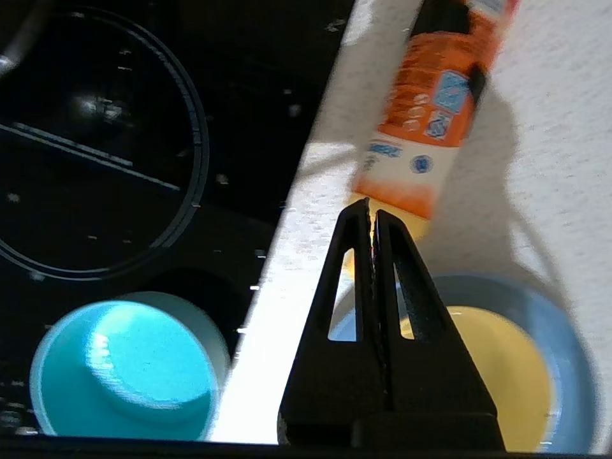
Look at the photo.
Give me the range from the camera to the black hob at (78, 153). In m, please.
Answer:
About 0.299 metres.
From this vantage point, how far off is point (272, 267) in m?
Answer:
About 0.298 metres.
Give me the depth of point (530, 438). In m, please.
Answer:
About 0.271 metres.
